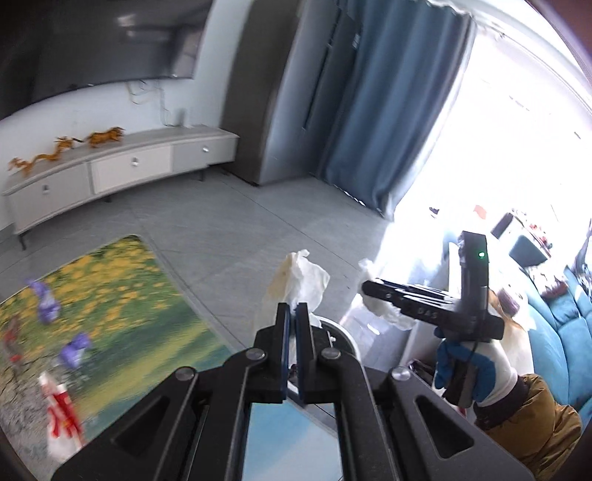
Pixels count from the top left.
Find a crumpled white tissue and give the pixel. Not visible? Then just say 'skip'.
(298, 282)
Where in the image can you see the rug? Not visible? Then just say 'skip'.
(122, 318)
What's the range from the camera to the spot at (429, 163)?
1.65 meters
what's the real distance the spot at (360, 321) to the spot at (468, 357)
0.88 meters
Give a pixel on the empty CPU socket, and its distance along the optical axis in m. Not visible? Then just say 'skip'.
skip
